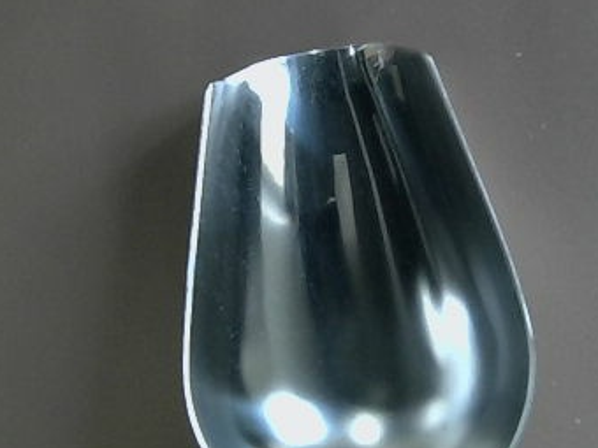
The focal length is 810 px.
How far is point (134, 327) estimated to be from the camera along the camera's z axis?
281mm

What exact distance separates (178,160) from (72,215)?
0.135 feet

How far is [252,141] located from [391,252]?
0.057 metres

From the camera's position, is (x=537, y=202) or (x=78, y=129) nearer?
(x=537, y=202)

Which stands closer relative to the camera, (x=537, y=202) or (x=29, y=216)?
(x=537, y=202)

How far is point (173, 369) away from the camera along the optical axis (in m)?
0.279

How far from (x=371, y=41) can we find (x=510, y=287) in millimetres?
92

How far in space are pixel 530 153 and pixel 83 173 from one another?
5.91 inches

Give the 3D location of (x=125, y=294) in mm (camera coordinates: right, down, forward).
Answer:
(-59, 24, 281)

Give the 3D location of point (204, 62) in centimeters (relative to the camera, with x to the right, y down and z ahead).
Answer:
(-3.1, -5.4, 27.6)

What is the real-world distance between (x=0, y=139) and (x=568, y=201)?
193 millimetres

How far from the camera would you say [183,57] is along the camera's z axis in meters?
0.277

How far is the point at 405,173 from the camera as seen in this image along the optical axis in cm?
25.2

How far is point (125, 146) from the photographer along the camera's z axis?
281 millimetres

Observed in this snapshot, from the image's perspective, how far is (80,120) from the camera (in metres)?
0.283

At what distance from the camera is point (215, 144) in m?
0.265

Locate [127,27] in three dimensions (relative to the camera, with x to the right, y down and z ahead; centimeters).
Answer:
(-5.8, -6.7, 28.0)

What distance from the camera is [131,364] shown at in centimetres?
28.1

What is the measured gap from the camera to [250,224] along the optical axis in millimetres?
261

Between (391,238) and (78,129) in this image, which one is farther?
(78,129)

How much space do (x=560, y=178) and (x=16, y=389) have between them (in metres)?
0.197
